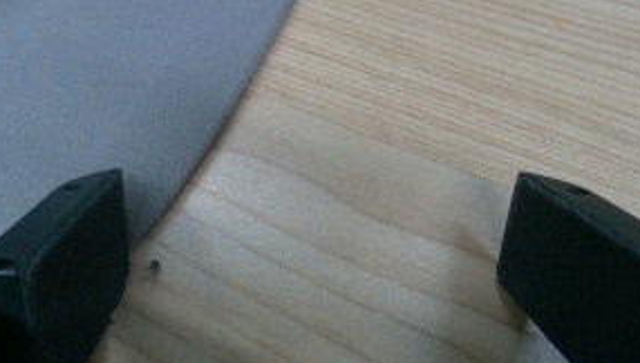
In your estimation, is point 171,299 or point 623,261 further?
point 171,299

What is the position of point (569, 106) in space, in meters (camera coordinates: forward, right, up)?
(0.131, 0.063, 0.019)

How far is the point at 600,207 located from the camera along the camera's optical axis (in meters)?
0.081

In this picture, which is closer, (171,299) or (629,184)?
(171,299)

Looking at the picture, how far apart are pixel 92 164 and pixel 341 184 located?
0.195 ft

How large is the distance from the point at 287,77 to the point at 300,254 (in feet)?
0.159

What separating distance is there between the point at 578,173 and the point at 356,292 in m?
0.062

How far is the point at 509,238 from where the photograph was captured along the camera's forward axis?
0.093 metres

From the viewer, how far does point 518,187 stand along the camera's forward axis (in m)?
0.091

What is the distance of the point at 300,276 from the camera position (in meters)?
0.104

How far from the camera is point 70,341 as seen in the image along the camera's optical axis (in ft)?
0.223

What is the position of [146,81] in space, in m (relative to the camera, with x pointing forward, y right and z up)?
(0.123, -0.046, 0.026)

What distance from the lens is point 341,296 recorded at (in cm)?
10.3

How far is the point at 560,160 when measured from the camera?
4.88 inches

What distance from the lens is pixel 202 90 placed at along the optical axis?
124 millimetres

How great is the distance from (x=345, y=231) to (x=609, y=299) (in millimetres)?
51

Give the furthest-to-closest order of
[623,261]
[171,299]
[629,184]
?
[629,184], [171,299], [623,261]

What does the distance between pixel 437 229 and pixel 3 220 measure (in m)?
0.095

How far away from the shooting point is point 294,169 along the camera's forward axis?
116mm

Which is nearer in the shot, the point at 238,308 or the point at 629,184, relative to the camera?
the point at 238,308

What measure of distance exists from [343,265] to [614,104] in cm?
8.4

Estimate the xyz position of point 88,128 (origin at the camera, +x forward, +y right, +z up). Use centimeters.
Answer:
(11.5, -5.8, 1.3)

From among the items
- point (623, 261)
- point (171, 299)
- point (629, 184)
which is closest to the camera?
point (623, 261)
